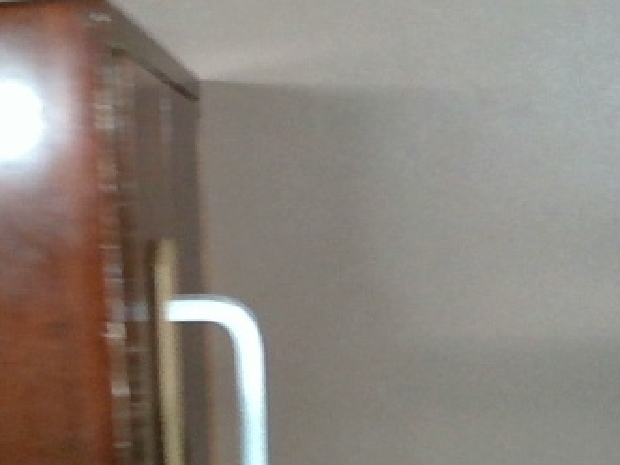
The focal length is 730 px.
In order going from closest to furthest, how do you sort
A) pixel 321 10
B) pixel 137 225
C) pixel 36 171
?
pixel 36 171 < pixel 137 225 < pixel 321 10

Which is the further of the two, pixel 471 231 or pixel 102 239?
pixel 471 231

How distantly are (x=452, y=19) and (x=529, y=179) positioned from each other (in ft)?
0.304

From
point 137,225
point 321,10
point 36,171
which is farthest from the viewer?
point 321,10

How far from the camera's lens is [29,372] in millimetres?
191

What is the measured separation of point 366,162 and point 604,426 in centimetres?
19.2

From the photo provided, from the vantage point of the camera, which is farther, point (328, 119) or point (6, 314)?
point (328, 119)

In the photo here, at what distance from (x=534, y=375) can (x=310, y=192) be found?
0.157 meters

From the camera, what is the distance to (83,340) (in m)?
0.191

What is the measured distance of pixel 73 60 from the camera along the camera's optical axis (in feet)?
0.604

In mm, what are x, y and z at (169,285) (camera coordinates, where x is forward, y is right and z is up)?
(248, -49, -18)

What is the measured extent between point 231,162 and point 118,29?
19.3 centimetres

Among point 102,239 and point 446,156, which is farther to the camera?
point 446,156

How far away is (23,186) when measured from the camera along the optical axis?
0.186 m

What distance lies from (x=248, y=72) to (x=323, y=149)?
0.058 m

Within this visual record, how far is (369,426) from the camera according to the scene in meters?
0.413

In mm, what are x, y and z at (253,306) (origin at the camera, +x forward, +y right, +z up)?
(405, -32, -41)

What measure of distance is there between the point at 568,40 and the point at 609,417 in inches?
7.91

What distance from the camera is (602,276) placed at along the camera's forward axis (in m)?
0.408

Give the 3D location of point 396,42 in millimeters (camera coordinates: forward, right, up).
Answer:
(394, 44, 100)

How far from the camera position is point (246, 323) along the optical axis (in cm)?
24.7

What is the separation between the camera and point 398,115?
0.398 meters

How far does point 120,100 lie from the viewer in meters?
0.200
